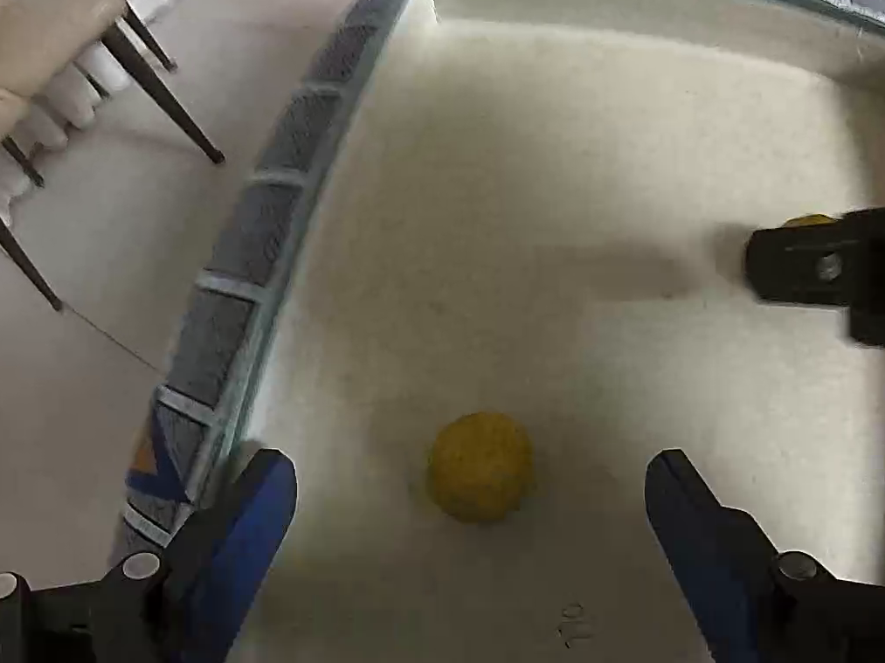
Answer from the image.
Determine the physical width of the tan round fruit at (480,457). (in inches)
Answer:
0.9 in or so.
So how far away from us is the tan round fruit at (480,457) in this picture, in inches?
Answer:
Approximately 4.5 in.
